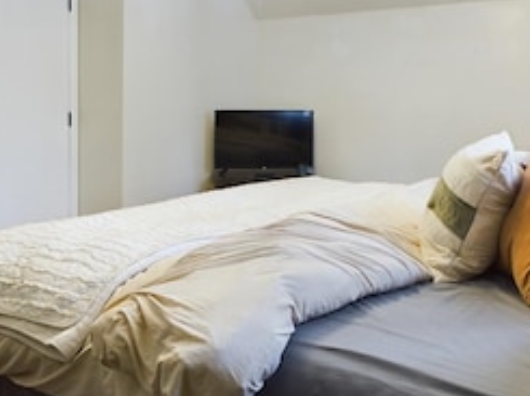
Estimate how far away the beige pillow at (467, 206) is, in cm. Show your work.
Edges: (492, 134), (443, 282)
Real span ≈ 40.6 cm
Span in pixels = √((492 − 443)² + (282 − 134)²) = 156 px
Focal length ≈ 700 px
Depth = focal length × real span ÷ span in pixels = 700 × 40.6 ÷ 156 = 182.2 cm
